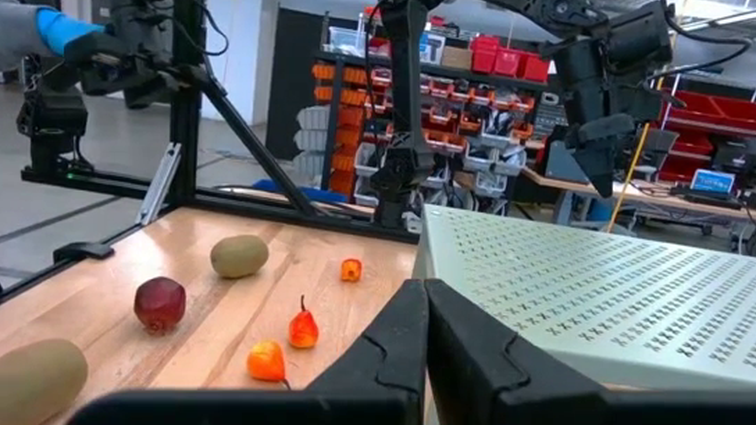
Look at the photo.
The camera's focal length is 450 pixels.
how far is the brown-green kiwi at 28,385 off the gripper centerline, left or right? (in cm) Roughly is fine. -> Left 23 centimetres.
how far up or down should you move the gripper, in its own frame, to line up on the brown-green kiwi at 28,385? (in cm) Roughly is fine. -> Down 14 centimetres.
How far should the end effector advance along its axis to be level with the brown-green kiwi at 28,385? (in cm) Roughly is fine. -> About 13 centimetres.
